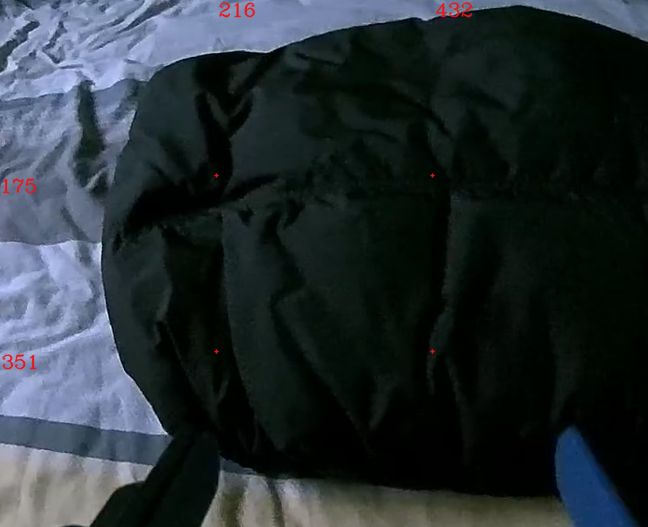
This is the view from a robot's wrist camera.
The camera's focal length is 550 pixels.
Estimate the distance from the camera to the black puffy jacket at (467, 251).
around 26.1 centimeters

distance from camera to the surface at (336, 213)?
around 28.5 centimeters

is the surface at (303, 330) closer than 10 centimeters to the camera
nope

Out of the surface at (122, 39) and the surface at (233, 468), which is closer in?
the surface at (233, 468)

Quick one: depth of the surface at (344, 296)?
around 26.7 centimeters

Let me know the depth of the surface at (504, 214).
around 26.5 centimeters

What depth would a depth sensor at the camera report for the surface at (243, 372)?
around 27.8 centimeters

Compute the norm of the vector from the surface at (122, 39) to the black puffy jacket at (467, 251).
around 68.7 centimeters

